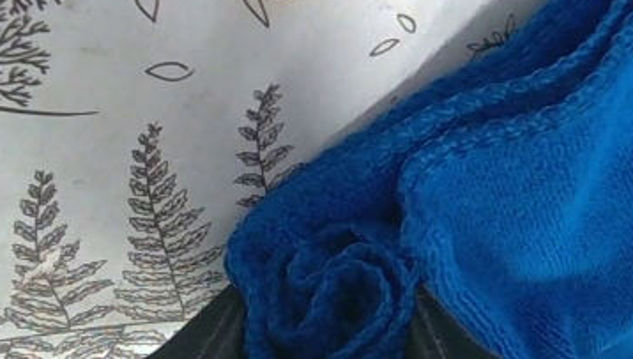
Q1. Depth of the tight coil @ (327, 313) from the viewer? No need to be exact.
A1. Maybe 5 in.

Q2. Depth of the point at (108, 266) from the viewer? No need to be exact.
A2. Maybe 5 in.

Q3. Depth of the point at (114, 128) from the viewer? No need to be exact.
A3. Maybe 5 in.

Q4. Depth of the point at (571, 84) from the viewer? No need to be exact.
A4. Maybe 5 in.

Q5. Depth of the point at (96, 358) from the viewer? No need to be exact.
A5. Maybe 6 in.

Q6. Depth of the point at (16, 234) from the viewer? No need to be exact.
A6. Maybe 5 in.

